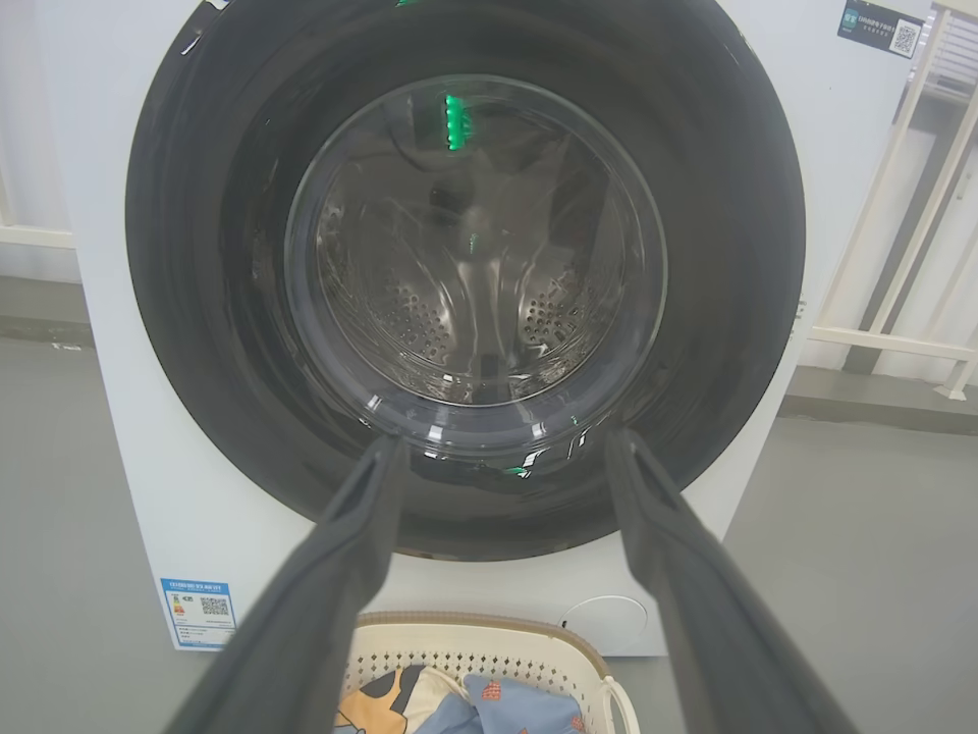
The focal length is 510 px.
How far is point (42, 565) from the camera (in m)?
0.601
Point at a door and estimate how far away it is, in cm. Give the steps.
Location: (725, 255)
Opposite edges: (133, 280), (801, 280)
Size in the image = 801 - 133 = 668 px
Physical size ~ 45.1 cm
Distance = focal length * physical size / size in the image = 510 * 45.1 / 668 = 34.4 cm
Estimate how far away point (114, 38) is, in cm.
28.3
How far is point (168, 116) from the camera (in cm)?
28.7
